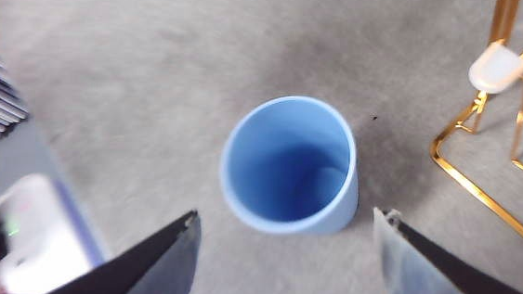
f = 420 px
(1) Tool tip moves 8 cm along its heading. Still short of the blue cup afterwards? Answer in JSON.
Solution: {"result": true}
